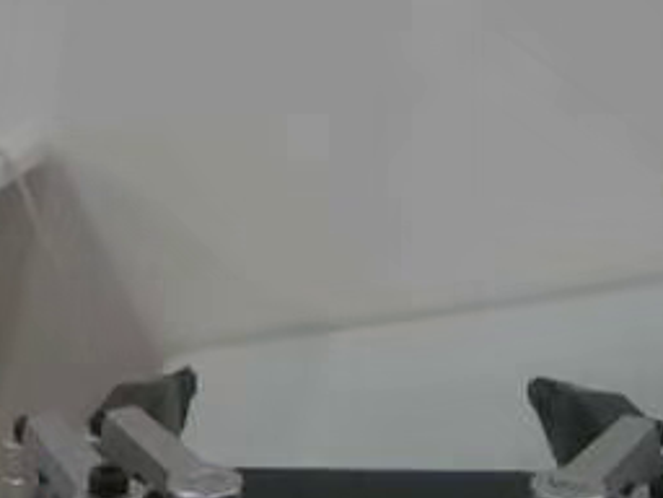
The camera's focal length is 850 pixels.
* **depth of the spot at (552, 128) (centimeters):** 63.7
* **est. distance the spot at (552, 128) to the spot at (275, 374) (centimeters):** 28.4
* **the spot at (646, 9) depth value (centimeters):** 59.7
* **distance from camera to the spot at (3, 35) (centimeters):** 67.3
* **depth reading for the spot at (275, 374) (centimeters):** 67.5
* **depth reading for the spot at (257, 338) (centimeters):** 73.6
